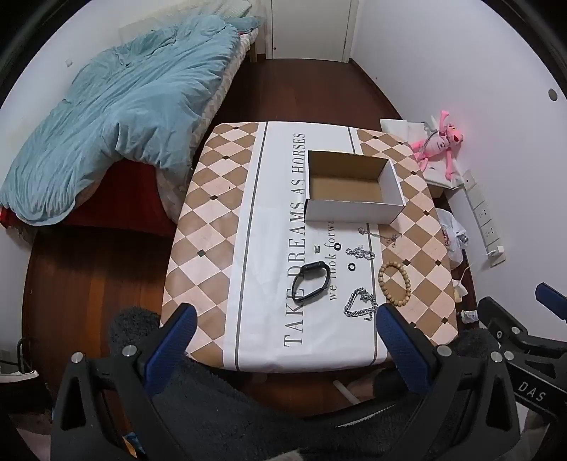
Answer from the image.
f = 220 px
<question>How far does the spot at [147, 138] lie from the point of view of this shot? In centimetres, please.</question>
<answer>37.8 cm</answer>
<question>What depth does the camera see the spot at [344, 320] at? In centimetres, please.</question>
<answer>33.1 cm</answer>
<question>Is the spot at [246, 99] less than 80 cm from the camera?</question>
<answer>No</answer>
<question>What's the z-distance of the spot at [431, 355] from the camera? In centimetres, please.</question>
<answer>6.2 cm</answer>
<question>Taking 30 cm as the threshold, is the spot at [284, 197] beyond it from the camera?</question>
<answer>Yes</answer>
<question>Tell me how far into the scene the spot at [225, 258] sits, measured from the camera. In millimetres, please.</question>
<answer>373 mm</answer>
